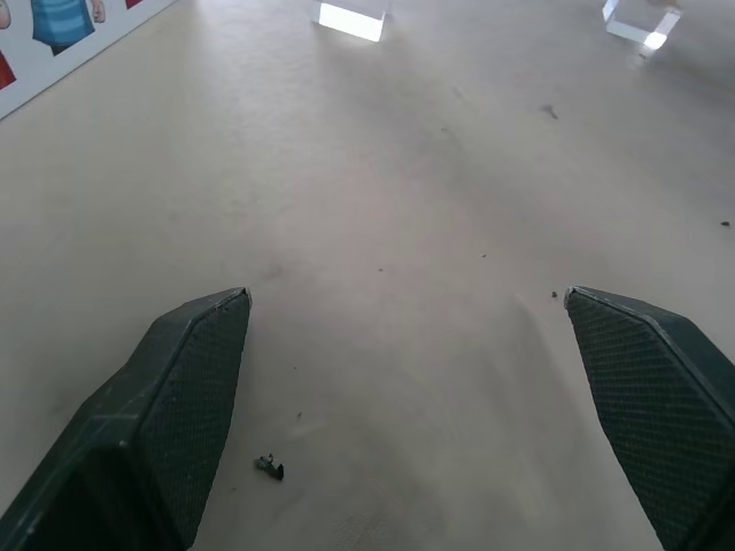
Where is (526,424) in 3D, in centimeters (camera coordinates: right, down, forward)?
(3.6, 3.3, 10.2)

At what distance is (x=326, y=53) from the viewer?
177 mm

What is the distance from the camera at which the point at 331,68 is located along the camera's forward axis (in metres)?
0.172

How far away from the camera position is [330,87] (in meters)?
0.164

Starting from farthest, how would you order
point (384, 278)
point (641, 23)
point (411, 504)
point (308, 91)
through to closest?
point (641, 23) > point (308, 91) > point (384, 278) > point (411, 504)

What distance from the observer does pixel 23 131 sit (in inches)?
4.92

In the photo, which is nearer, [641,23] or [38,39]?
[38,39]

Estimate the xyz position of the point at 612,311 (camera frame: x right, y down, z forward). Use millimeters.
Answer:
(46, 6, 84)

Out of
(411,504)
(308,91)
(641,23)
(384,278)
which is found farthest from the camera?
(641,23)

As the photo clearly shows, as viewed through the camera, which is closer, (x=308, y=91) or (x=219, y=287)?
(x=219, y=287)

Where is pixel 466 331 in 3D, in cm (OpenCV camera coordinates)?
(2.5, 1.3, 11.3)

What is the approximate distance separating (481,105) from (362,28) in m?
0.062

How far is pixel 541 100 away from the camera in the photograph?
186 mm

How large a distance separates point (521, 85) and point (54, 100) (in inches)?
6.77

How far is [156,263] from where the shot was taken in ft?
0.352

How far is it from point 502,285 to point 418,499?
60 mm

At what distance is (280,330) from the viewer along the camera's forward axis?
10.5cm

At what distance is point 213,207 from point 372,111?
71mm

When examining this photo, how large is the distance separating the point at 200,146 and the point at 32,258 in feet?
0.176

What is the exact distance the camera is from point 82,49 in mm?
141

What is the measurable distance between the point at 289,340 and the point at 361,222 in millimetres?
41

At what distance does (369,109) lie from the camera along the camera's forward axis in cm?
16.0
